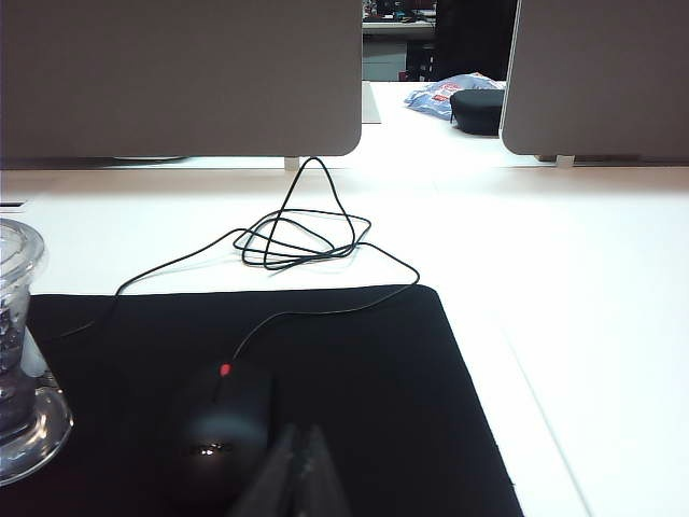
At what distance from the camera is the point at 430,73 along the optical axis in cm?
350.7

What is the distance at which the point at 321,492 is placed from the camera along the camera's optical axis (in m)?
0.079

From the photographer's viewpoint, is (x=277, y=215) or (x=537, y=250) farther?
(x=277, y=215)

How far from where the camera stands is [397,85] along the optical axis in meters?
1.335

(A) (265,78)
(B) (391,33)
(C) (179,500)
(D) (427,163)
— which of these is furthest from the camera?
(B) (391,33)

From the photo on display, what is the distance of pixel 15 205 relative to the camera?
0.603m

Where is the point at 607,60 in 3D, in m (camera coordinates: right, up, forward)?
(0.336, 0.256, 0.643)

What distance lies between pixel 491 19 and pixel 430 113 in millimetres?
2107

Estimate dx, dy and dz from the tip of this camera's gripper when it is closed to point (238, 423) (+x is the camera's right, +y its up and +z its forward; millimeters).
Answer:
(-51, -51, 165)

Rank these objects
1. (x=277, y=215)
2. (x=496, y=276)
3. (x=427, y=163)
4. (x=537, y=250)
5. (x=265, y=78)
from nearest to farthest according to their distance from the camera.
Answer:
(x=496, y=276), (x=537, y=250), (x=277, y=215), (x=265, y=78), (x=427, y=163)

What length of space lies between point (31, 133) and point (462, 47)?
2.727 metres

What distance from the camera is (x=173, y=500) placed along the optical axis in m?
0.249

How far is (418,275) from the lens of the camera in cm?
45.3

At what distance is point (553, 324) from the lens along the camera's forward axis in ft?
1.272

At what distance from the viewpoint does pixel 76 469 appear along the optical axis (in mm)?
267

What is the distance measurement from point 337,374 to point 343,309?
0.077 metres

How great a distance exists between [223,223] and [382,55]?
3.513 meters

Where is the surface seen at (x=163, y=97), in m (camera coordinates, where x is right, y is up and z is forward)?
(-0.250, 0.213, 0.657)

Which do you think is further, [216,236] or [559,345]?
[216,236]

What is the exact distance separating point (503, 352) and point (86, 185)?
0.578 metres

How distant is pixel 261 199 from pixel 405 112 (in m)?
0.542

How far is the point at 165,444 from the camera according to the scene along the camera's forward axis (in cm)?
26.2

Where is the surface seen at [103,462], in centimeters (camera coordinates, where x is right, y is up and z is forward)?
(-13.6, -11.3, 27.1)

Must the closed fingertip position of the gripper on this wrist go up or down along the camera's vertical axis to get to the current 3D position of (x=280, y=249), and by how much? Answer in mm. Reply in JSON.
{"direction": "up", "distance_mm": 45}

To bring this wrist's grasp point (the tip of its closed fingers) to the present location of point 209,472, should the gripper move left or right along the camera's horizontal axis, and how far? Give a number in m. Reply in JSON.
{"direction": "left", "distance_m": 0.060}

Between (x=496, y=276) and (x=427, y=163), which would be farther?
(x=427, y=163)

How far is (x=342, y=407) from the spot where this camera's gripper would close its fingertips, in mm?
219
